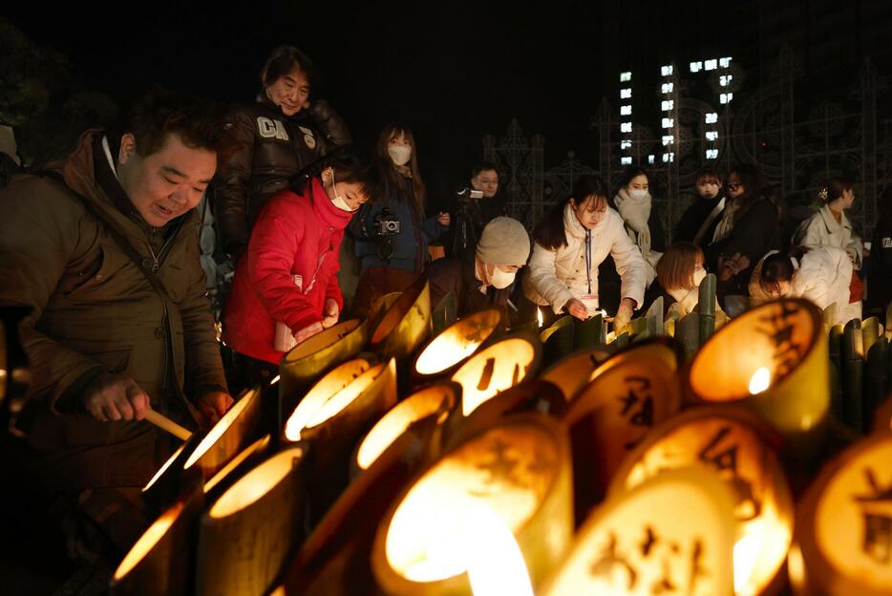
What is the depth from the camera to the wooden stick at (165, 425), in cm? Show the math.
Edges: (146, 413), (190, 438)
Actual size parallel to the image plane ≈ 9.5 cm
Size in pixels = sqrt((190 - 146)^2 + (438 - 413)^2) = 51 px
Focal length ≈ 770 px
Distance from the camera = focal length * actual size / size in pixels = 770 * 9.5 / 51 = 143.4 cm
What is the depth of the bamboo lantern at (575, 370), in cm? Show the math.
Edges: (604, 348), (562, 392)
Actual size parallel to the image plane ≈ 8.0 cm
Size in pixels = sqrt((604 - 562)^2 + (392 - 348)^2) = 61 px
Distance from the camera = focal length * actual size / size in pixels = 770 * 8.0 / 61 = 101.0 cm
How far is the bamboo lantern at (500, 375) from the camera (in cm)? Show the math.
Edges: (461, 391), (538, 344)
Actual size parallel to the image plane ≈ 12.9 cm
Size in pixels = sqrt((538 - 461)^2 + (391 - 344)^2) = 90 px
Distance from the camera = focal length * actual size / size in pixels = 770 * 12.9 / 90 = 110.4 cm
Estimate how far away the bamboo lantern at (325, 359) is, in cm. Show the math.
Edges: (278, 402), (366, 325)
Actual size parallel to the image plane ≈ 19.0 cm
Size in pixels = sqrt((366 - 278)^2 + (402 - 325)^2) = 117 px
Distance from the camera = focal length * actual size / size in pixels = 770 * 19.0 / 117 = 125.0 cm
